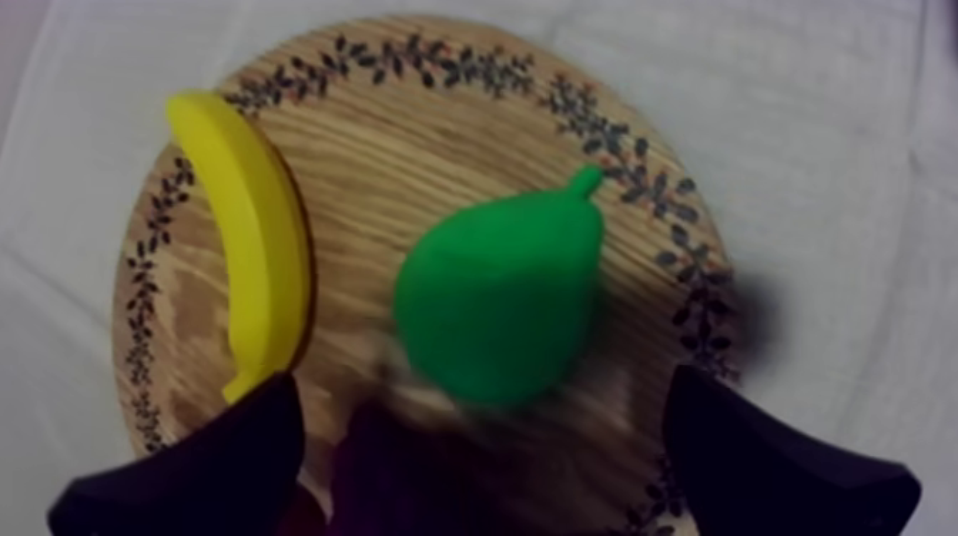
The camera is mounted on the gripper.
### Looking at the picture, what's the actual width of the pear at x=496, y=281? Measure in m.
0.073 meters.

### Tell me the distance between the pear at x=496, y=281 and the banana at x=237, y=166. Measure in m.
0.124 meters.

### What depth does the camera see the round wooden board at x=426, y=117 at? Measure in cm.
23.8 centimeters.

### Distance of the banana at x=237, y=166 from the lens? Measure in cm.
21.7 centimeters.

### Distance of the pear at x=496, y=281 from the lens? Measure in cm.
18.3 centimeters.

